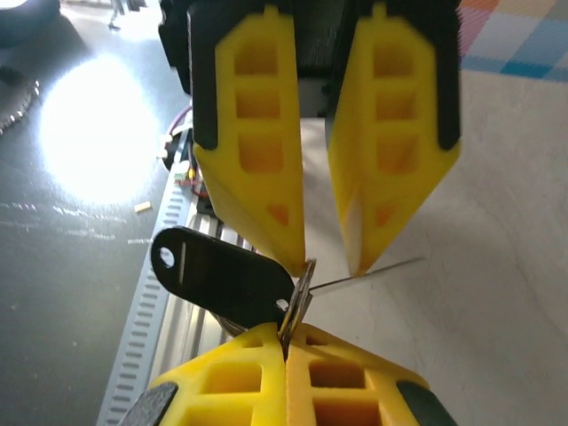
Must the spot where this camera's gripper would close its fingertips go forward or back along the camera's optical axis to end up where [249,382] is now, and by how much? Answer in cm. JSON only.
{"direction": "back", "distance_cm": 1.9}

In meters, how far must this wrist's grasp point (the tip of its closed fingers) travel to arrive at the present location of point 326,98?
0.090

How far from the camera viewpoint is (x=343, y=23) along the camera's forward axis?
3.97 inches

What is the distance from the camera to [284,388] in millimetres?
62

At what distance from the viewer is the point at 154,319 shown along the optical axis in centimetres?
40.4

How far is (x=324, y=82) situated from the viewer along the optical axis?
0.126 metres

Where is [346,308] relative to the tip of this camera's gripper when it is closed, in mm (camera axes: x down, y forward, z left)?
(80, 333, -80)

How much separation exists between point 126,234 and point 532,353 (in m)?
0.522

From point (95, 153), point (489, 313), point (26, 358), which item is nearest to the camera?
point (26, 358)

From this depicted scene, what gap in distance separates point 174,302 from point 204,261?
1.134ft

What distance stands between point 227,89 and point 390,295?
406mm

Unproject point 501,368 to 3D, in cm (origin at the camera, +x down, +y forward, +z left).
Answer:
(18.2, 40.7, -26.2)

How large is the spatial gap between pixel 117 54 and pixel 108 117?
0.137 meters

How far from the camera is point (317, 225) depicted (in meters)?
0.470

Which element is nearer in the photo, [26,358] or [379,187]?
[379,187]

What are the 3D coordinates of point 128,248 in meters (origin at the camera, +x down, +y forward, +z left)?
(0.044, 0.437, 0.191)

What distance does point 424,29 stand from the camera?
0.086 m

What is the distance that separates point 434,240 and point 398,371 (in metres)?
0.449

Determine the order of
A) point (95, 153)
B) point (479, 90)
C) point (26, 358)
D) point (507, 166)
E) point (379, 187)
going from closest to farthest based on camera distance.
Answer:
point (379, 187) < point (26, 358) < point (95, 153) < point (507, 166) < point (479, 90)

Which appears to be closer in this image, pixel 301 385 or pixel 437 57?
pixel 301 385

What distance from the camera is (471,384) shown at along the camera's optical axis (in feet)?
1.303

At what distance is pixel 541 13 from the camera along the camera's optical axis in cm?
58.9

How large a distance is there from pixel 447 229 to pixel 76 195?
50.8 cm

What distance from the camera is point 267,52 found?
0.087 meters

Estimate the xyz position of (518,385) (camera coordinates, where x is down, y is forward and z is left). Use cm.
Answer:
(19.9, 40.0, -27.7)

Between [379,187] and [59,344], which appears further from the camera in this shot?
[59,344]

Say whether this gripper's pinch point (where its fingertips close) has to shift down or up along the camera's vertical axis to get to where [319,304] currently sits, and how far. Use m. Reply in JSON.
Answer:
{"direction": "down", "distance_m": 0.075}
